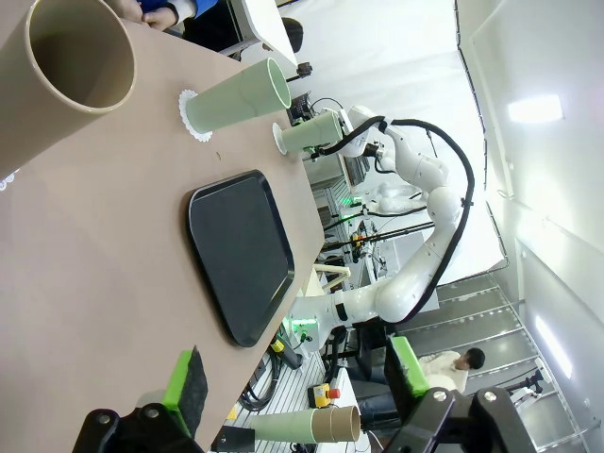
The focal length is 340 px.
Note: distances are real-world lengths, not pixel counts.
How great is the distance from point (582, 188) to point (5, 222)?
308.3 centimetres

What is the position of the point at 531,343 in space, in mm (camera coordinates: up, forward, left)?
(-1273, 3098, -2623)

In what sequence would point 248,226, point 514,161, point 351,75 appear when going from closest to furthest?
point 248,226, point 351,75, point 514,161

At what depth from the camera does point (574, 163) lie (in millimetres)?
2060

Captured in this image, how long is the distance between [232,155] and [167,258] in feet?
1.00

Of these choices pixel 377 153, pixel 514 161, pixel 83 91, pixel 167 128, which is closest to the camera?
pixel 83 91

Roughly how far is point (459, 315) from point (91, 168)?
458.6 cm

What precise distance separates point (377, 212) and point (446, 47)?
5.666 ft

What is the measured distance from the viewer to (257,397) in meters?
0.77

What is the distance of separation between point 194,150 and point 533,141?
129.25 inches

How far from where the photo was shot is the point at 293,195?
95.5cm

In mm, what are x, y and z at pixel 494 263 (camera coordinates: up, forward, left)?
(-381, 3478, -2222)

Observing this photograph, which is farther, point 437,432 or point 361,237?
point 361,237

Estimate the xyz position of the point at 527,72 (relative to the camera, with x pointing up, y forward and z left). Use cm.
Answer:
(141.1, 233.6, -202.3)

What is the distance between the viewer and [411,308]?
3.114ft

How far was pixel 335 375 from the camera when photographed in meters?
1.28

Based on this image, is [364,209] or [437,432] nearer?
[437,432]

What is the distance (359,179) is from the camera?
94.11 inches

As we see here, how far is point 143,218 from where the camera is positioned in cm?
38.2

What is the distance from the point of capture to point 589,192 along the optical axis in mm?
1939

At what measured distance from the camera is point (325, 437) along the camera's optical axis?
2.144ft

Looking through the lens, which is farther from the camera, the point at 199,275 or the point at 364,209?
the point at 364,209

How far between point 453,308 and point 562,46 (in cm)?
351.4
